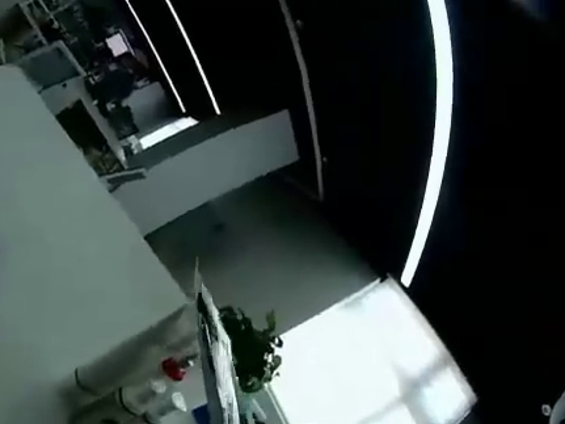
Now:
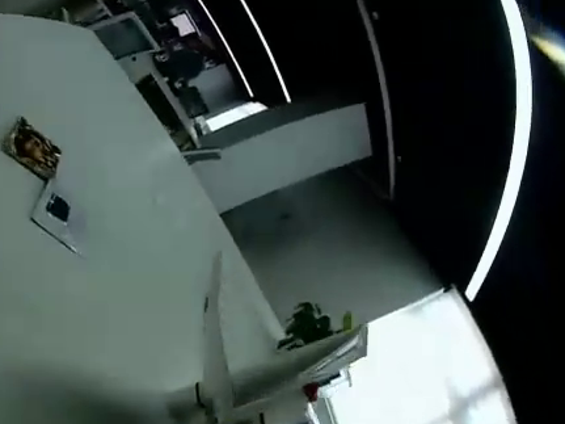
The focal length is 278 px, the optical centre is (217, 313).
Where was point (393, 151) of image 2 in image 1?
[320, 153]
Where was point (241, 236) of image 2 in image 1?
[174, 252]
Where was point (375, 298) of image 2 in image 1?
[310, 298]
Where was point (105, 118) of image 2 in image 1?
[18, 159]
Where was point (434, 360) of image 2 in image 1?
[378, 348]
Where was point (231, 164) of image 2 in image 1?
[157, 183]
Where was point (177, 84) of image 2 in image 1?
[110, 105]
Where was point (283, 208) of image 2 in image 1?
[215, 219]
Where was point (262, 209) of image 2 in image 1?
[194, 223]
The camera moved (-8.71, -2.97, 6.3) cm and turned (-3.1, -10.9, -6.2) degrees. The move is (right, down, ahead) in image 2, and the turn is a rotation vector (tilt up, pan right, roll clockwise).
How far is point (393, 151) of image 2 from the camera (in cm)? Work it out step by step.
In image 1: (320, 153)
Lens distortion: too large to triangulate
Estimated depth ≈ 222.0 cm
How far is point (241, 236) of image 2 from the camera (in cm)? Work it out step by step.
In image 1: (174, 252)
Lens distortion: small
With the camera's turn undone = (174, 252) rotated by (3.1, 10.9, 6.2) degrees = (235, 235)
Shift in x = 235 - 241 = -6 px, too small to triangulate
Estimated depth ≈ 354.9 cm
